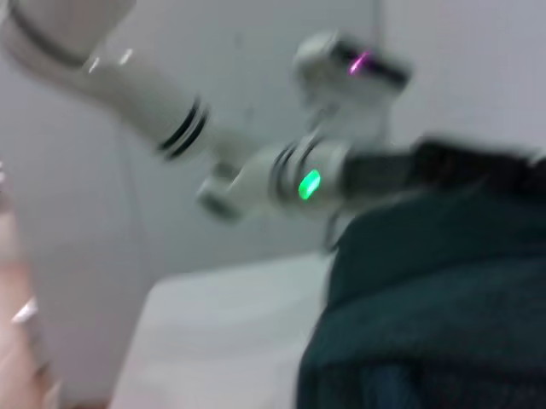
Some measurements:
Ranking the point at (296,133) and the point at (525,66) by depth, the farther comes out as the point at (296,133).
Ranking the point at (2,282) and the point at (4,312) by depth, the farther comes out as the point at (2,282).
From the look of it, the point at (44,302) is 1.61 meters from the camera.
The straight-line distance between the point at (60,187) and the point at (525,66) is 1.26 meters.
The range from the camera to the point at (306,250) is 1.58 meters.
The point at (44,302) and the point at (2,282) are 1.80 meters apart.
The range from the camera to the point at (60,187) is 1.52 meters.
